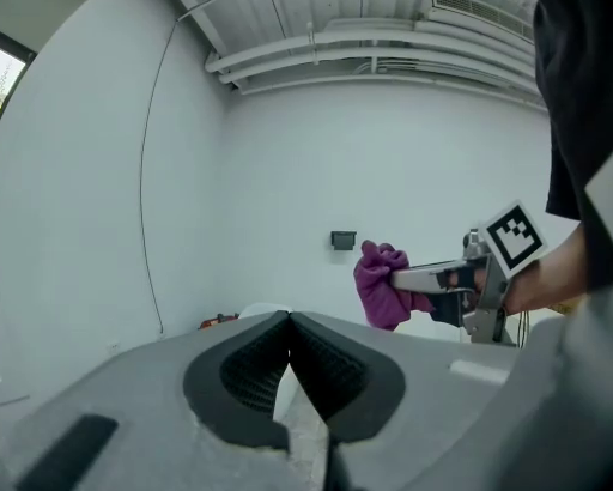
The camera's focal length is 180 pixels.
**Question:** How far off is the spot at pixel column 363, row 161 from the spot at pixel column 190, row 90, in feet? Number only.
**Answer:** 4.8

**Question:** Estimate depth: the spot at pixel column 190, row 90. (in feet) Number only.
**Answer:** 3.0

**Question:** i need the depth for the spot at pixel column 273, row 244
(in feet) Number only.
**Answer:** 4.6

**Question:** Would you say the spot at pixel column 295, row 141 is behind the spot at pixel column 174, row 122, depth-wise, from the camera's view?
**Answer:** Yes.

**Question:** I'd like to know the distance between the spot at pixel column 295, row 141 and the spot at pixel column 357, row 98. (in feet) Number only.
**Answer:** 2.3

